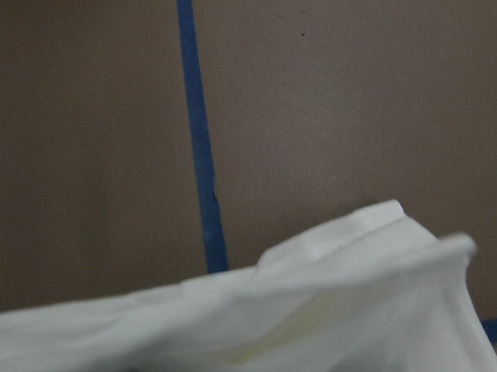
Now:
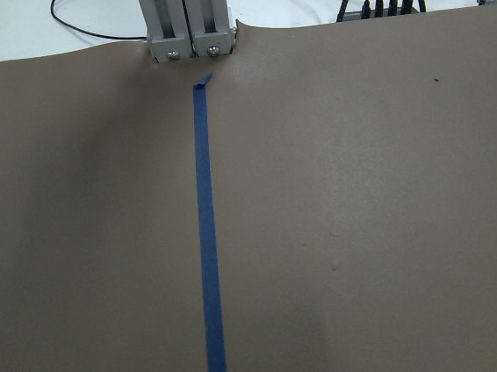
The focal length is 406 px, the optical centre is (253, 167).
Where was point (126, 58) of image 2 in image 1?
out of view
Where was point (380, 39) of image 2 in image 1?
out of view
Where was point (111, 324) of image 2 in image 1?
[93, 71]
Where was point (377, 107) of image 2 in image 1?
out of view
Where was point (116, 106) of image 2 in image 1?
out of view
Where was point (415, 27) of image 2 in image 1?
out of view
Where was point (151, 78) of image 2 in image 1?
out of view
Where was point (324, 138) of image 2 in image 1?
out of view
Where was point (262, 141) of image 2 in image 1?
out of view
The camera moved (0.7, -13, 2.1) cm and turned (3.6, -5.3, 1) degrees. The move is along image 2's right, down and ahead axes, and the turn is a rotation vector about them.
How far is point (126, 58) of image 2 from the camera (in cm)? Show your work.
Same point in image 1: out of view, so can't triangulate
Estimated depth ≈ 34.4 cm
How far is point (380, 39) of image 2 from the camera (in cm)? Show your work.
Same point in image 1: out of view, so can't triangulate
Estimated depth ≈ 34.6 cm
